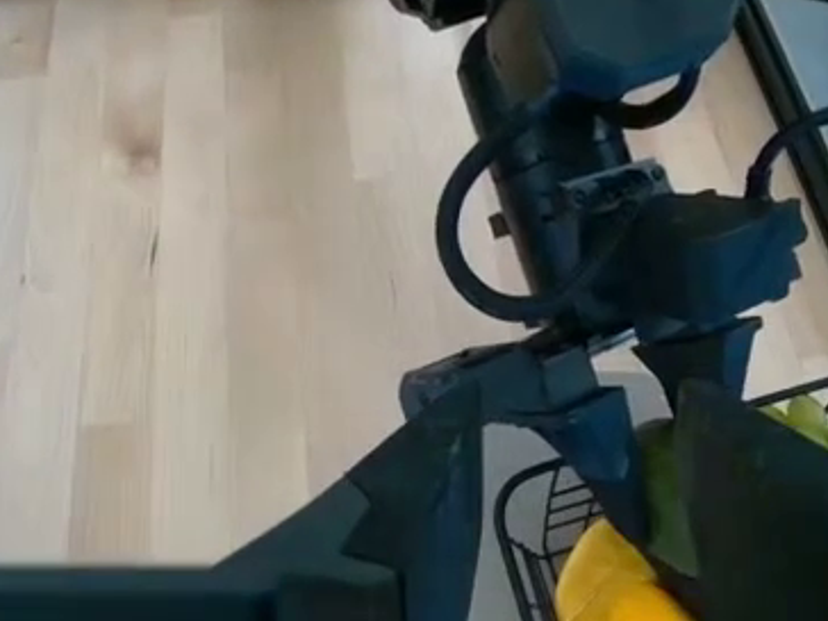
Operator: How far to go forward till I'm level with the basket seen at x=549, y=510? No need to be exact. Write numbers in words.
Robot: two hundred sixty-seven millimetres
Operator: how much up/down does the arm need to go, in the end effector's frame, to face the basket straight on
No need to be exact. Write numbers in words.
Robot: down: two hundred eleven millimetres
